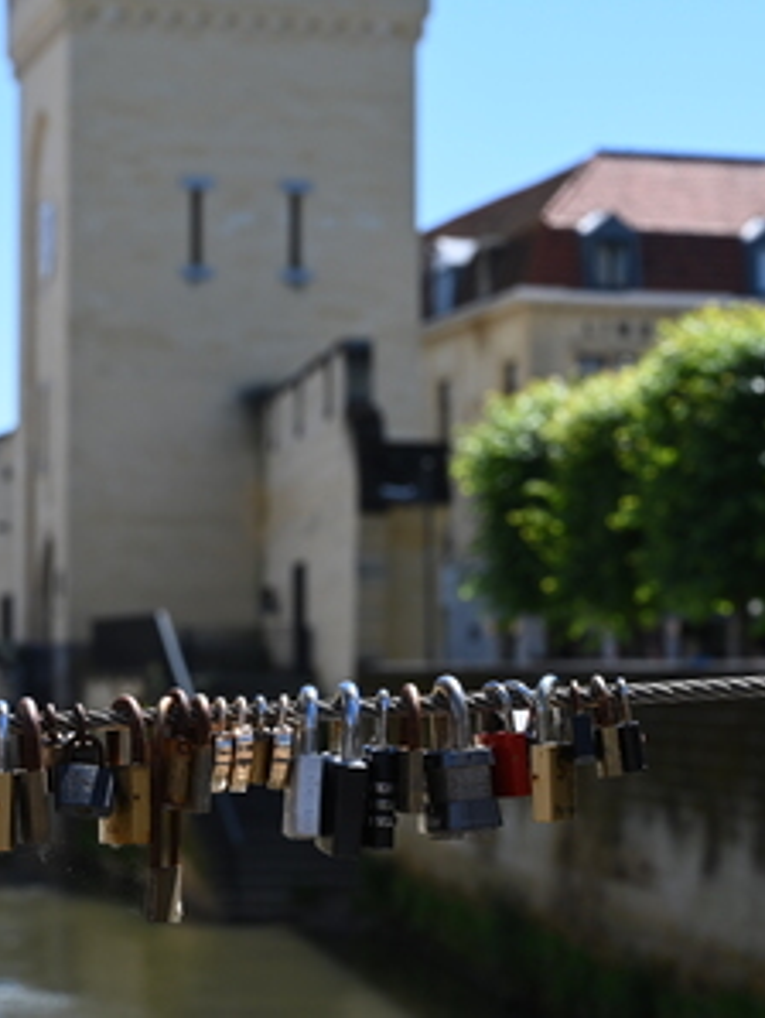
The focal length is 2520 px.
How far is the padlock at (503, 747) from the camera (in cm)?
300.4
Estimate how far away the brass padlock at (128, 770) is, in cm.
280.7
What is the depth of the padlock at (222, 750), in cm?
290.8
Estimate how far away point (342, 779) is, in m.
2.89
